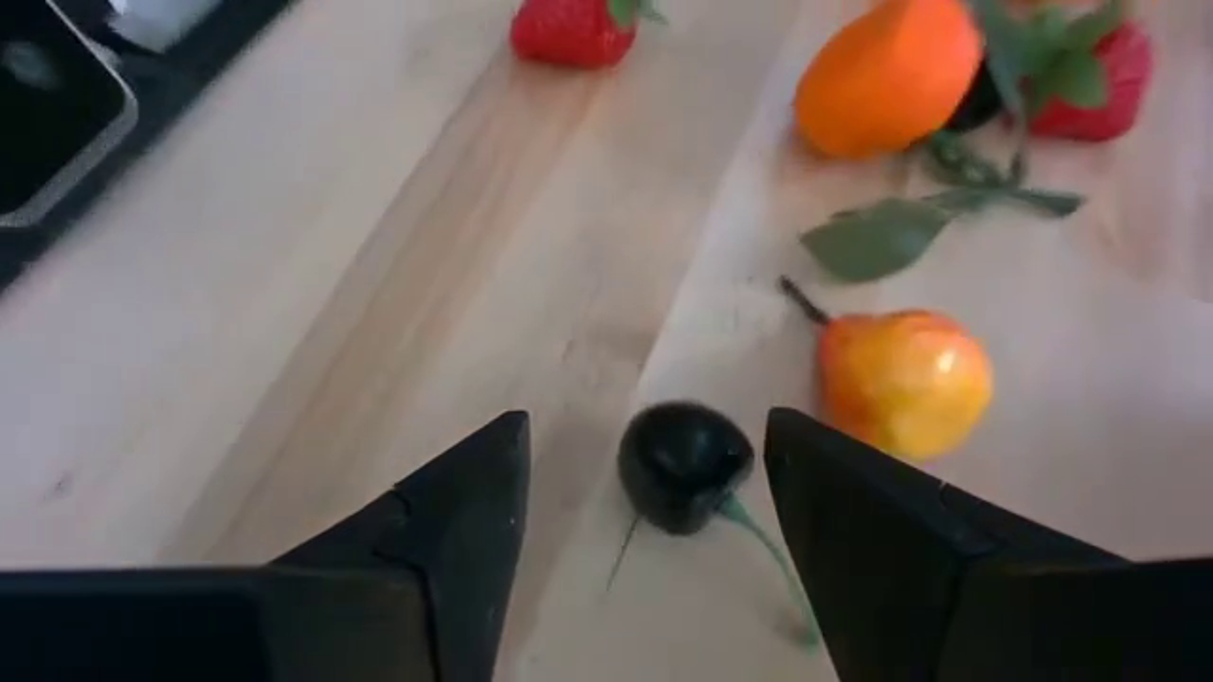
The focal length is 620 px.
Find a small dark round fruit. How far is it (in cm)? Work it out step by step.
Position in the image: (685, 448)
Edge pixels: (637, 509), (718, 414)
Apparent span = √((718 − 637)² + (509 − 414)²) = 125 px
Physical span ≈ 2.4 cm
Depth = focal length × physical span ÷ apparent span = 620 × 2.4 ÷ 125 = 11.9 cm
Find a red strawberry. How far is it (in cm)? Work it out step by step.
Position in the image: (565, 31)
Edge pixels: (510, 34), (633, 34)
Apparent span = 633 − 510 = 123 px
Physical span ≈ 3.5 cm
Depth = focal length × physical span ÷ apparent span = 620 × 3.5 ÷ 123 = 17.6 cm
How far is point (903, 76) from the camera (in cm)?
14.2
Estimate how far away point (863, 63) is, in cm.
14.5
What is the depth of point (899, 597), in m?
0.068
